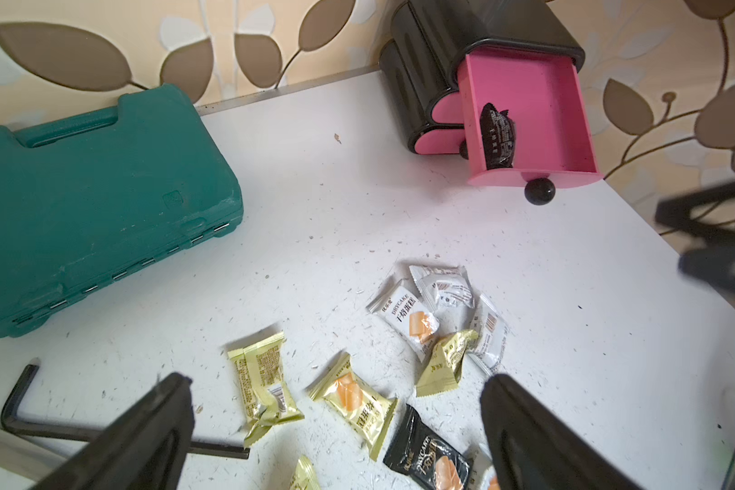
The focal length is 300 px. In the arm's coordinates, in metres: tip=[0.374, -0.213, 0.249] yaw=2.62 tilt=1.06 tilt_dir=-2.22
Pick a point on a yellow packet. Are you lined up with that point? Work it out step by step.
Yellow packet: pixel (270, 405)
Spot straight below the gripper: (287, 414)
Gap right in the picture ≈ -0.017 m
Gap up in the picture ≈ 0.007 m
Picture right, in the arm's axes = (cos(yaw), sin(yaw)) = (cos(2.62), sin(2.62)) = (-0.867, 0.498)
Picture up, in the arm's axes = (-sin(yaw), cos(yaw)) = (-0.498, -0.867)
Move = gap right × picture right + gap up × picture up = -0.017 × (-0.867, 0.498) + 0.007 × (-0.498, -0.867) = (0.011, -0.015) m
Target = tip + move = (0.374, -0.213) + (0.011, -0.015) = (0.385, -0.228) m
Distance to move = √(0.011² + (-0.015)²) = 0.019 m
Lined up (within 0.02 m)? 0.019 < 0.02, so yes
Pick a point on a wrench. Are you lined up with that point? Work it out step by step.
Wrench: pixel (39, 464)
Spot straight below the gripper: (287, 414)
Gap right in the picture ≈ -0.186 m
Gap up in the picture ≈ -0.031 m
Picture right, in the arm's axes = (cos(yaw), sin(yaw)) = (cos(2.62), sin(2.62)) = (-0.867, 0.498)
Picture up, in the arm's axes = (-sin(yaw), cos(yaw)) = (-0.498, -0.867)
Move = gap right × picture right + gap up × picture up = -0.186 × (-0.867, 0.498) + (-0.031) × (-0.498, -0.867) = (0.177, -0.066) m
Target = tip + move = (0.374, -0.213) + (0.177, -0.066) = (0.551, -0.279) m
Distance to move = √(0.177² + (-0.066)²) = 0.189 m
Lined up (within 0.02 m)? 0.189 ≥ 0.02, so no
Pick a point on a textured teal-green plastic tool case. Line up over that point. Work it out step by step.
Textured teal-green plastic tool case: pixel (57, 205)
Spot straight below the gripper: (287, 414)
Gap right in the picture ≈ -0.225 m
Gap up in the picture ≈ 0.151 m
Picture right, in the arm's axes = (cos(yaw), sin(yaw)) = (cos(2.62), sin(2.62)) = (-0.867, 0.498)
Picture up, in the arm's axes = (-sin(yaw), cos(yaw)) = (-0.498, -0.867)
Move = gap right × picture right + gap up × picture up = -0.225 × (-0.867, 0.498) + 0.151 × (-0.498, -0.867) = (0.120, -0.243) m
Target = tip + move = (0.374, -0.213) + (0.120, -0.243) = (0.494, -0.456) m
Distance to move = √(0.120² + (-0.243)²) = 0.271 m
Already lined up (within 0.02 m)? 0.271 ≥ 0.02, so no
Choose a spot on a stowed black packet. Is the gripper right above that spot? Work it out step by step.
Stowed black packet: pixel (497, 125)
Spot straight below the gripper: (287, 414)
Gap right in the picture ≈ 0.201 m
Gap up in the picture ≈ 0.258 m
Picture right, in the arm's axes = (cos(yaw), sin(yaw)) = (cos(2.62), sin(2.62)) = (-0.867, 0.498)
Picture up, in the arm's axes = (-sin(yaw), cos(yaw)) = (-0.498, -0.867)
Move = gap right × picture right + gap up × picture up = 0.201 × (-0.867, 0.498) + 0.258 × (-0.498, -0.867) = (-0.303, -0.124) m
Target = tip + move = (0.374, -0.213) + (-0.303, -0.124) = (0.071, -0.337) m
Distance to move = √((-0.303)² + (-0.124)²) = 0.327 m
Lined up (within 0.02 m)? 0.327 ≥ 0.02, so no
